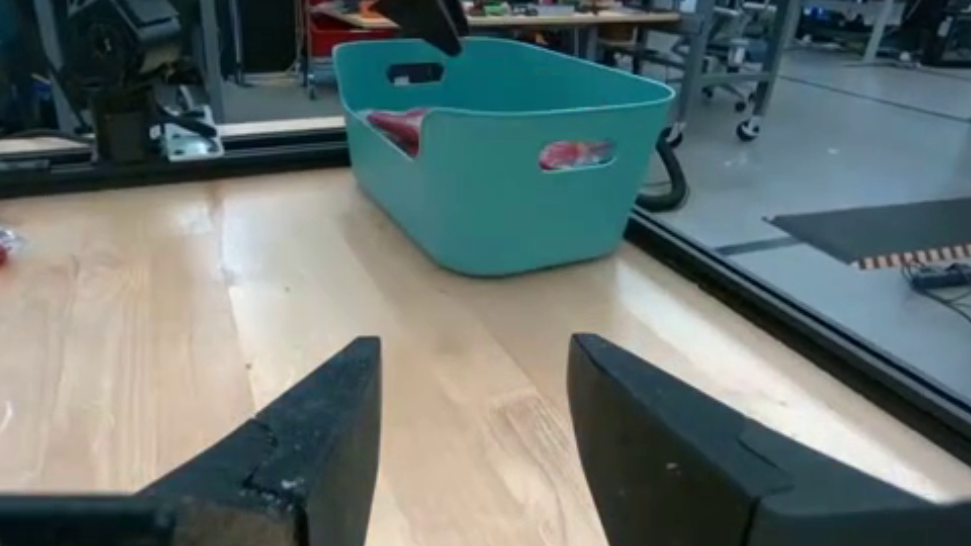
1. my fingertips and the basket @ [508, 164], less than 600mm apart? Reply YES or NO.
YES.
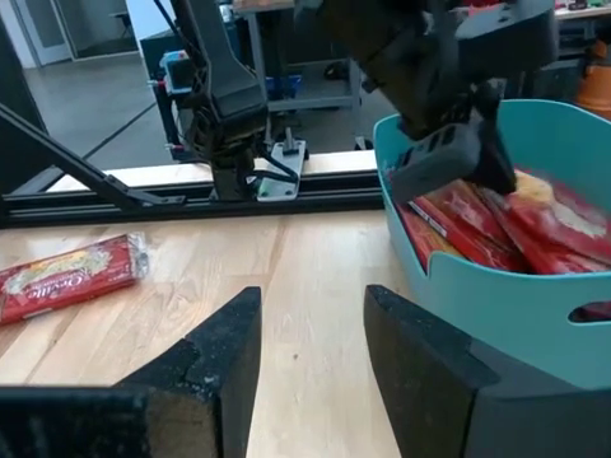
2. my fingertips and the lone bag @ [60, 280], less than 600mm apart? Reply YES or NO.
YES.
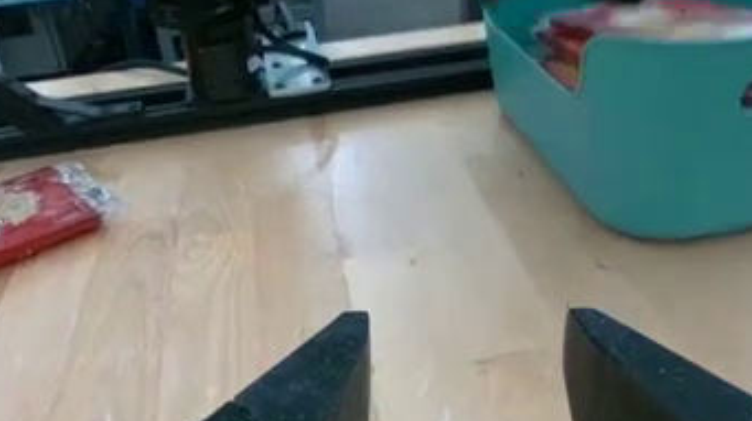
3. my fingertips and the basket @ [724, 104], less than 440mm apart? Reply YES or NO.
YES.
